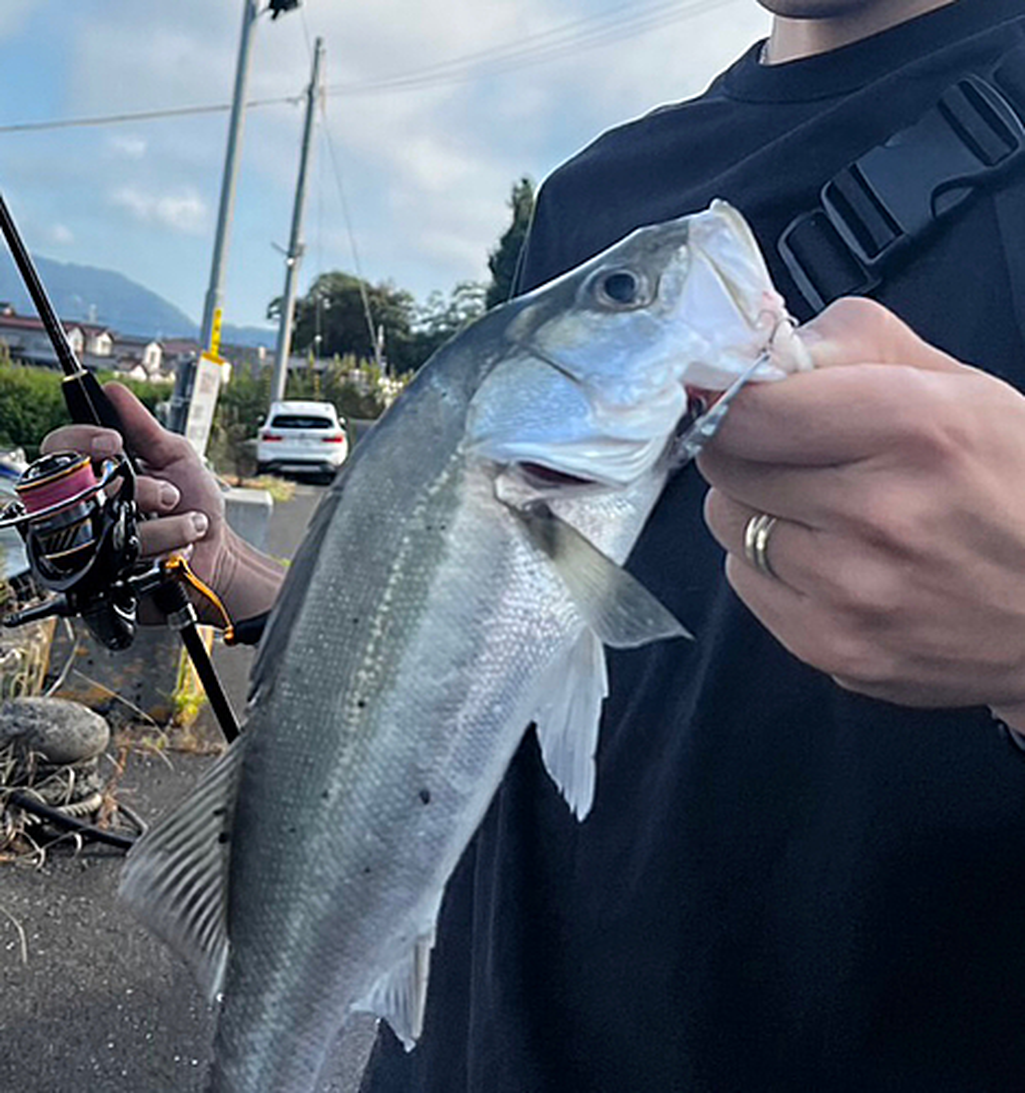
dist the point at x=855, y=919 to the gold ring at x=759, y=543: 170 mm.
camera-to-gold ring distance: 579 mm.
range to the point at x=685, y=348: 626 mm.
range to the point at x=855, y=919: 658 mm.
the point at x=302, y=641 depth value: 655 mm.
the point at x=610, y=318 range from camera: 652 mm.
the point at x=685, y=348 → the point at x=610, y=318 length: 39 mm.
